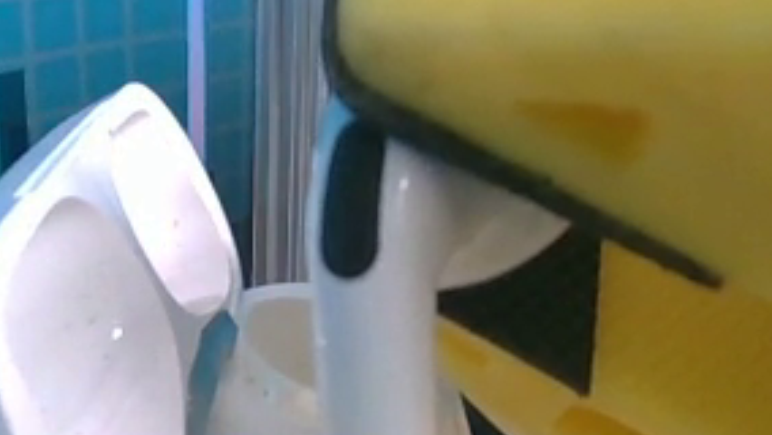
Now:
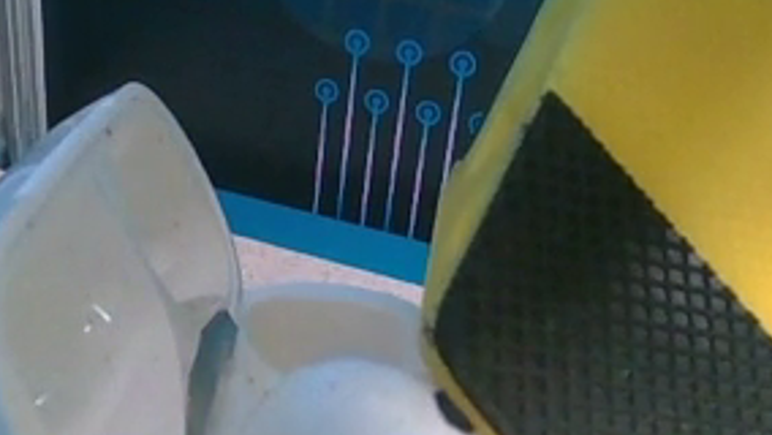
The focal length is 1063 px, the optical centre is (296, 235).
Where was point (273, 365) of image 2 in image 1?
moved
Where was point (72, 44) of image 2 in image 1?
hidden
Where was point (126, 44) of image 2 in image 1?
hidden
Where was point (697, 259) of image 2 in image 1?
moved
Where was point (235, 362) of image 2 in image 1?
moved
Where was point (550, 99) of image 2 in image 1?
moved
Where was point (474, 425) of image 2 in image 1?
moved
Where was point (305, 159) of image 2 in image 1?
out of view
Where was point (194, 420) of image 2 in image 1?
on the gripper
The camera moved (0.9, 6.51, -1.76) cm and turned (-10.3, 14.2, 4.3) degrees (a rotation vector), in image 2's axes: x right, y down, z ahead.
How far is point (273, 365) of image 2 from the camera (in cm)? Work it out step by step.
Match in image 1: it moved, so can't triangulate
Depth by eye ≈ 9.1 cm
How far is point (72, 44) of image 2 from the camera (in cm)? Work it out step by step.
Match in image 1: hidden, so can't triangulate
Depth by eye ≈ 80.3 cm
